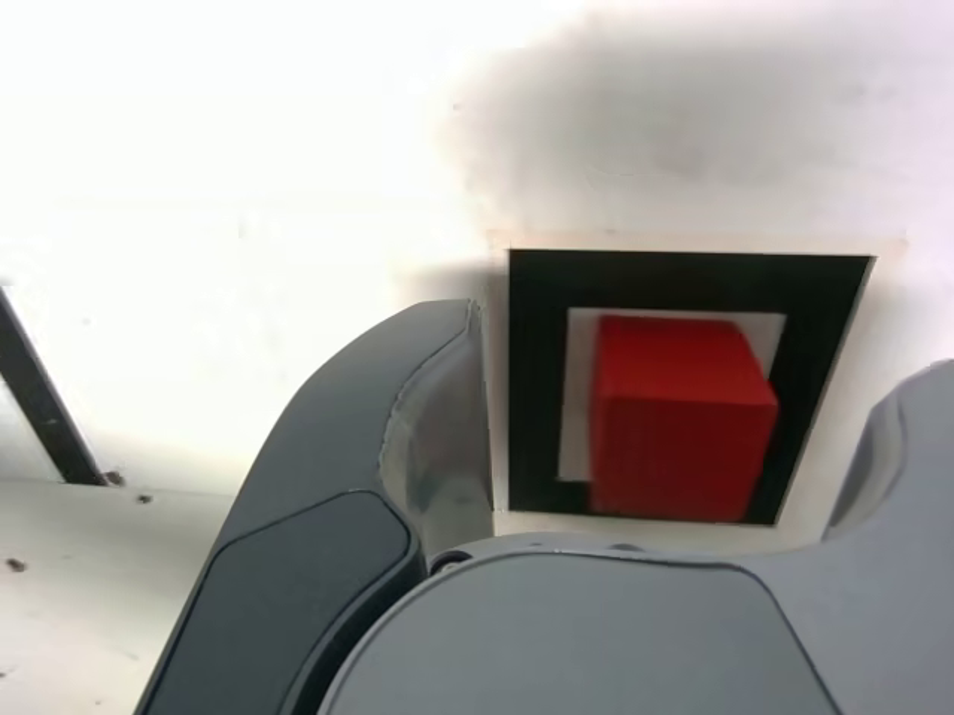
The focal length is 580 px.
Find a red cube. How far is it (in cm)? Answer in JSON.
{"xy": [683, 405], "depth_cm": 14.2}
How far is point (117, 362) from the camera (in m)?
0.205
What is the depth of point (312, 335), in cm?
18.9
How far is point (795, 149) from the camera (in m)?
0.142
